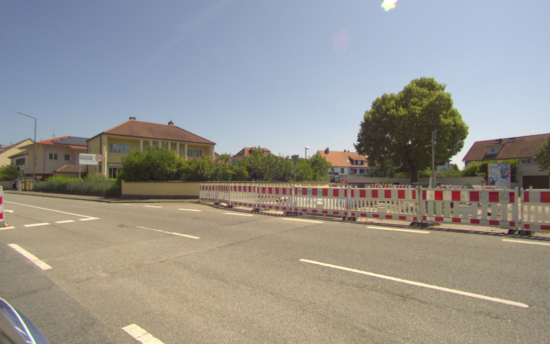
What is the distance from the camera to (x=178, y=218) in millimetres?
10799

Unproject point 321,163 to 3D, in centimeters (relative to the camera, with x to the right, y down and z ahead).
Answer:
(403, -74, 2714)

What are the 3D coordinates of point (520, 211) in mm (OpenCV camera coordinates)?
(10396, 1609, 13314)

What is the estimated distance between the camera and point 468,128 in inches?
1317

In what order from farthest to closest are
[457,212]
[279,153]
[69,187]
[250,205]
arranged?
[69,187], [279,153], [250,205], [457,212]

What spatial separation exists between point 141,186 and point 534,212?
21385mm

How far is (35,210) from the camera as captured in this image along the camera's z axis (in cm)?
1417

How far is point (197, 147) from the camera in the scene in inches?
1808

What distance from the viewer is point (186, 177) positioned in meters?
20.2

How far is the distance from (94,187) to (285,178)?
1678 cm

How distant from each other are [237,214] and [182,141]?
33.2m

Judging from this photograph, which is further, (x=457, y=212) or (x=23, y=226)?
(x=457, y=212)

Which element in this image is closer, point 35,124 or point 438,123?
point 438,123

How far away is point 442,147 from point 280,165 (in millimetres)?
18415

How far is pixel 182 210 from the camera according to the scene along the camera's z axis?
1369 cm

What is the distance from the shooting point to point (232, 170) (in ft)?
68.7

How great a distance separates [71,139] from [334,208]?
54.0m

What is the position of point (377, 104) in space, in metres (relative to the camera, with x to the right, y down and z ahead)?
(11.82, -7.64, 35.92)

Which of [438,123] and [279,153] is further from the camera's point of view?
[438,123]

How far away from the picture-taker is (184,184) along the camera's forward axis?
65.5ft

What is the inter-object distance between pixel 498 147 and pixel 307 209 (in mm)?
63503

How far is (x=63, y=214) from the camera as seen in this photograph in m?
12.3

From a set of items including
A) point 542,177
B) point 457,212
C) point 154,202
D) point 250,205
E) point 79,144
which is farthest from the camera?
point 79,144
